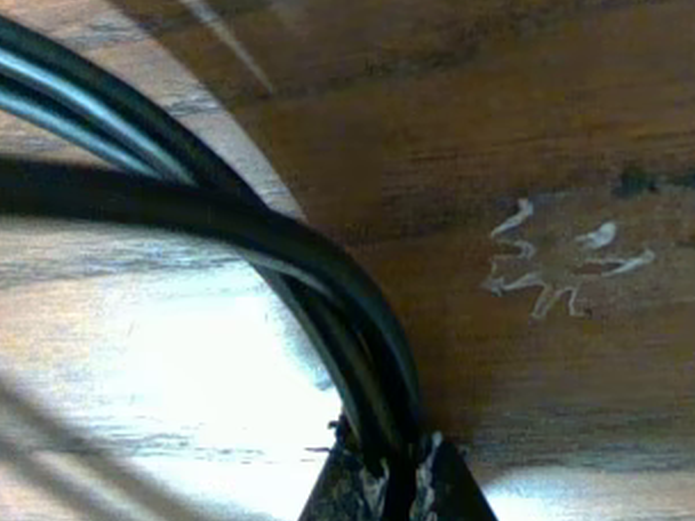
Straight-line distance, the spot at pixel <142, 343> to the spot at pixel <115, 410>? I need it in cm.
1.2
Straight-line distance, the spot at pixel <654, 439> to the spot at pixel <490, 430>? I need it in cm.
2.0
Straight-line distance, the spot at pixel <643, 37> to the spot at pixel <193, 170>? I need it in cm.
4.7
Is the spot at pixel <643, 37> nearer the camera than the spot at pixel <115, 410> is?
yes
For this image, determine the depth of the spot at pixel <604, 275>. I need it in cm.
8.3
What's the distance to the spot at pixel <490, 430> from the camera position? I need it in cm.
9.4
